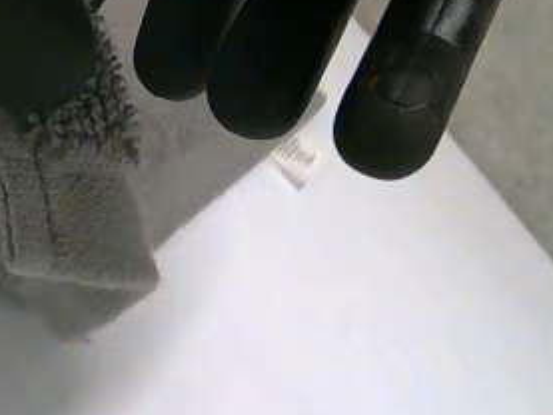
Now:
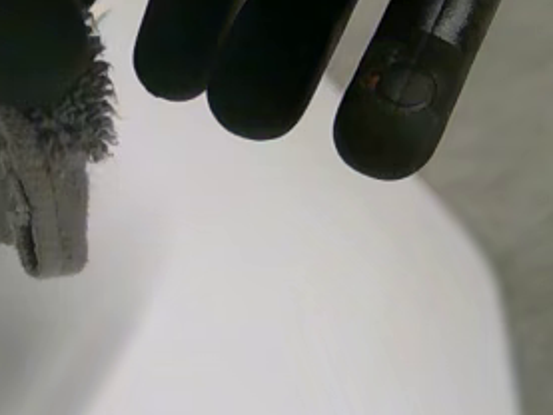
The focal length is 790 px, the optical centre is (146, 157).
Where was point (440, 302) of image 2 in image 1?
out of view
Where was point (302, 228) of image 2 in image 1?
out of view
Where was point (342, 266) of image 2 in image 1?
out of view
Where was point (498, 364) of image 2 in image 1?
out of view
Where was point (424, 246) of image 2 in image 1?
out of view
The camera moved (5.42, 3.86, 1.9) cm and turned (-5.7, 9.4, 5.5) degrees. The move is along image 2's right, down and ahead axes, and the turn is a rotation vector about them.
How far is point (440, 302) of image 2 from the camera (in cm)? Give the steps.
Match in image 1: out of view, so can't triangulate
Depth ≈ 50.6 cm
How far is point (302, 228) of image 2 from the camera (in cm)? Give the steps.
Match in image 1: out of view, so can't triangulate
Depth ≈ 41.4 cm
